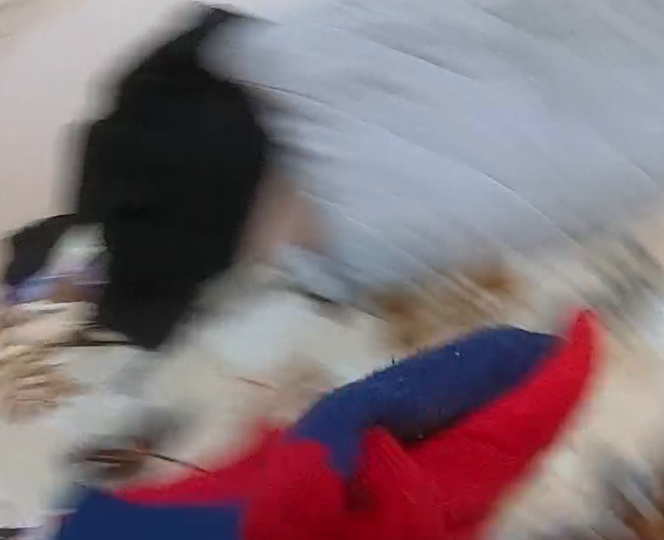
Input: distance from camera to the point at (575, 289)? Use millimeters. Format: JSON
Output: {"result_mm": 397}
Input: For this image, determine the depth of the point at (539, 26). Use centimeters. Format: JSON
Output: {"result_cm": 48}
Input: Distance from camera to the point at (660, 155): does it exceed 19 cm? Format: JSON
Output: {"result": true}
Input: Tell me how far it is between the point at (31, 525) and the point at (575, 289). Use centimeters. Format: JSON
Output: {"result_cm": 48}
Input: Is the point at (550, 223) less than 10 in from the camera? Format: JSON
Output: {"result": false}
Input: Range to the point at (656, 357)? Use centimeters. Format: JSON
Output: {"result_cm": 31}
